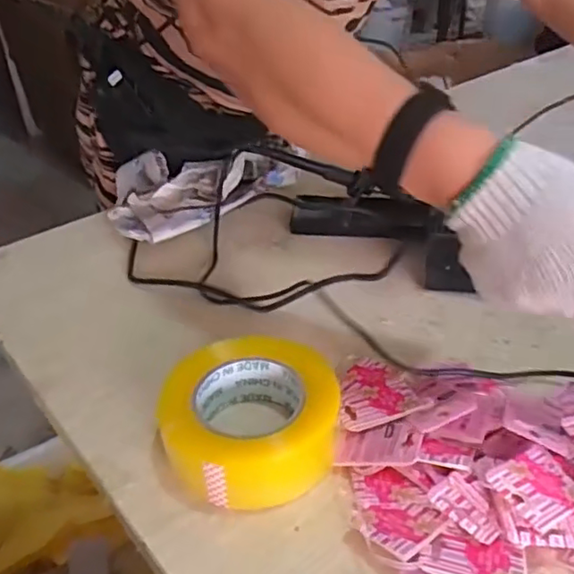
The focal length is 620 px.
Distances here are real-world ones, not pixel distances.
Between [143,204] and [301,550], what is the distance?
1.696 ft

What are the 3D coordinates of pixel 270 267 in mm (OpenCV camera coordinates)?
(-19, -23, 729)

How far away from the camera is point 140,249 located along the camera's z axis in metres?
0.72

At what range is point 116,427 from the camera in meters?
0.50

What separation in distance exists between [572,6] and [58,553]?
1.02m

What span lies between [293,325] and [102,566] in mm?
630

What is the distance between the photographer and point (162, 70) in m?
0.82

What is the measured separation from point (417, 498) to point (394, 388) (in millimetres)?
103

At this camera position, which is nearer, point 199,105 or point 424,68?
point 199,105

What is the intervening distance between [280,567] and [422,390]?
0.578 feet

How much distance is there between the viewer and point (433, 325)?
1.954 feet

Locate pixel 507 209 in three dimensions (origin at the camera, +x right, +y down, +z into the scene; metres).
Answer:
(0.129, -0.045, 0.365)

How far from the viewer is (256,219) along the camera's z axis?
2.483 ft

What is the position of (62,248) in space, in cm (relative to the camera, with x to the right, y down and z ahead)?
(-27.0, -4.7, 74.2)

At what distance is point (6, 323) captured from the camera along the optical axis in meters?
0.62

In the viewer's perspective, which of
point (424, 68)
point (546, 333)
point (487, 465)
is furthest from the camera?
point (424, 68)

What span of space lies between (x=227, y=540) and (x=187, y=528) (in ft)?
0.10

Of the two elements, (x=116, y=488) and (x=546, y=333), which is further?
(x=546, y=333)

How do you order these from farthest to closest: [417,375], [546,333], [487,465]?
[546,333]
[417,375]
[487,465]

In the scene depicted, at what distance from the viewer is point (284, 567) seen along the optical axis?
396mm

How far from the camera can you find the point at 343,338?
55.5cm

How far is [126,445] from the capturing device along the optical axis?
1.589 ft

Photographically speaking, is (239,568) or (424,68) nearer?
(239,568)
